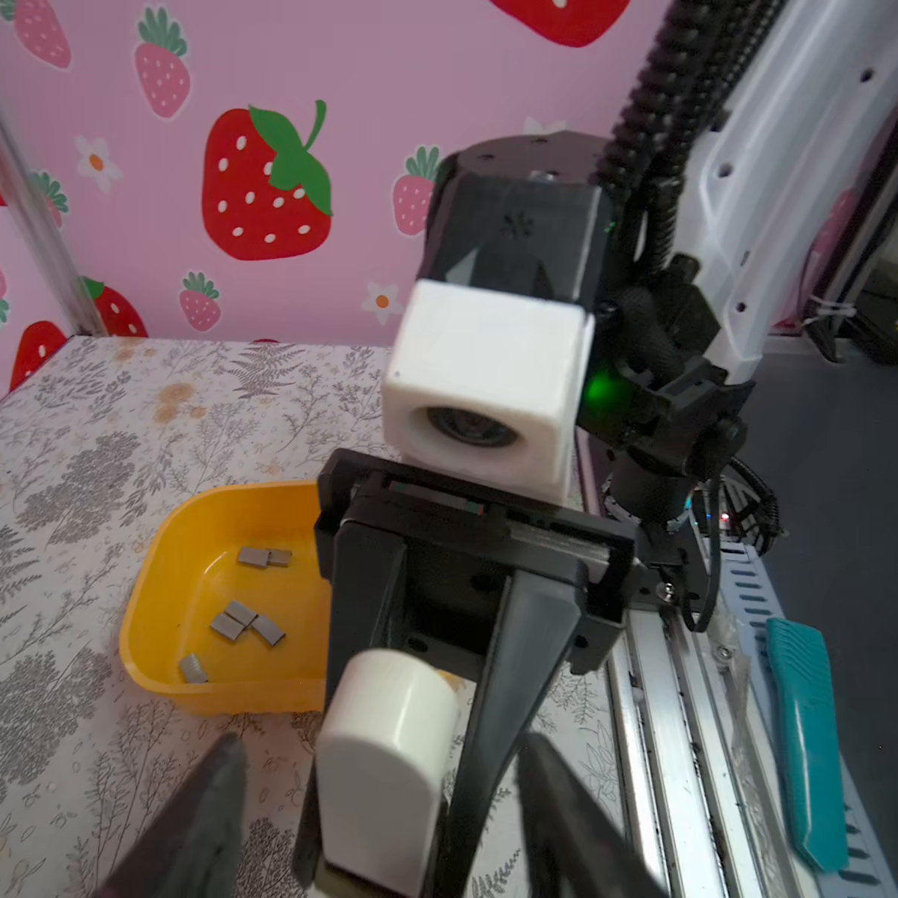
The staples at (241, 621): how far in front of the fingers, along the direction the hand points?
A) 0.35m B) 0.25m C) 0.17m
B
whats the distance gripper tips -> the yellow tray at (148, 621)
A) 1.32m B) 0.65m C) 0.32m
C
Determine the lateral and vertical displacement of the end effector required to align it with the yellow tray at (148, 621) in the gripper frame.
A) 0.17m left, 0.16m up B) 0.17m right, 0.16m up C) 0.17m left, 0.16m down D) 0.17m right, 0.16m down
C
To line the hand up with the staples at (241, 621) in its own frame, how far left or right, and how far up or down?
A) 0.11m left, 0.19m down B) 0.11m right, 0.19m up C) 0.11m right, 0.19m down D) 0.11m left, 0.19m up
A
